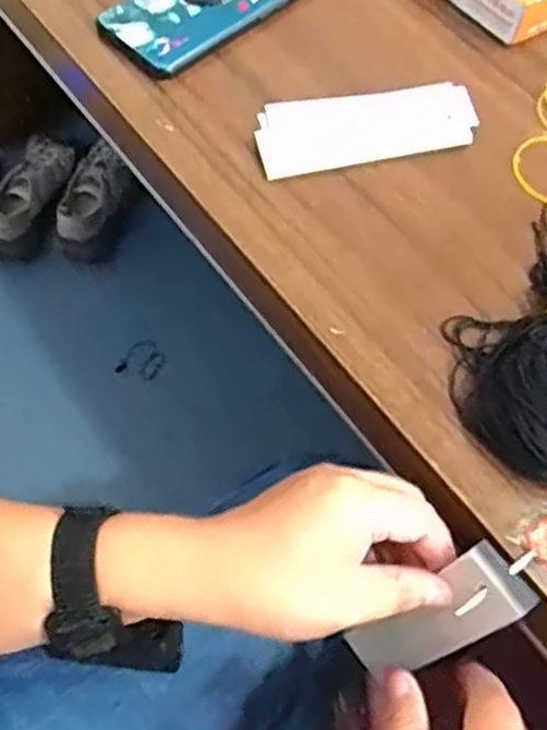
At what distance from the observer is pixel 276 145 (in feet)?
1.452

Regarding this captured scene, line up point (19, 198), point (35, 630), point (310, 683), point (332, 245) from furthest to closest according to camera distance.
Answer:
point (19, 198), point (310, 683), point (332, 245), point (35, 630)

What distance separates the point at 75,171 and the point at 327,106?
92.0 centimetres

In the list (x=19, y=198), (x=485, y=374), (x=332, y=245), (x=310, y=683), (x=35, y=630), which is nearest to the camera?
(x=35, y=630)

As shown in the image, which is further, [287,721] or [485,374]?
[287,721]

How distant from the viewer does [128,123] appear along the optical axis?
0.467 meters

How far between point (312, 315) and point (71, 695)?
25.3 centimetres

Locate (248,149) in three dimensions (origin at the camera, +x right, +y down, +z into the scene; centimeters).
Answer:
(-1.5, -13.0, 45.1)

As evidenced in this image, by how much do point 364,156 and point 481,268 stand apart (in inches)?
3.80

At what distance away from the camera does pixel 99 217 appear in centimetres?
127.8

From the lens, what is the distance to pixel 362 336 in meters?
0.398

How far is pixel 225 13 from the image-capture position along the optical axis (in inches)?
19.28

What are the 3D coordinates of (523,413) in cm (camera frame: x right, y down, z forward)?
(11.5, 2.2, 36.4)

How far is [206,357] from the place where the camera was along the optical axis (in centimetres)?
123.1

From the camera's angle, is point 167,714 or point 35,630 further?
point 167,714

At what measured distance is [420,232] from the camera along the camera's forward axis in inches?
16.90

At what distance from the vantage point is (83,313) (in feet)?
4.154

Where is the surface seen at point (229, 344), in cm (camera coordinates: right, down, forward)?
(-7.3, -3.4, 122.7)

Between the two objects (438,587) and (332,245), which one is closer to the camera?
(438,587)

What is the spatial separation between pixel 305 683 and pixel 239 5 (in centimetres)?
43.4

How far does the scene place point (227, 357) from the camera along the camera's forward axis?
122.8 centimetres

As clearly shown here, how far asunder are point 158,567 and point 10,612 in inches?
2.79

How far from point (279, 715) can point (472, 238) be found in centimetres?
30.3
